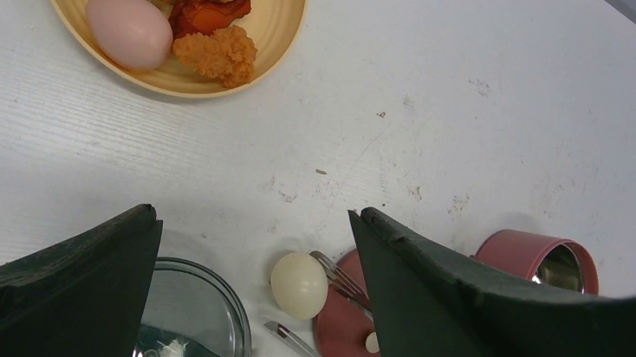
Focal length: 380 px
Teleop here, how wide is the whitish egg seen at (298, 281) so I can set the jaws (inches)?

2.1 inches

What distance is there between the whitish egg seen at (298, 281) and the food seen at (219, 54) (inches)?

7.6 inches

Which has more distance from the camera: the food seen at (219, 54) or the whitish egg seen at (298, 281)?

the whitish egg

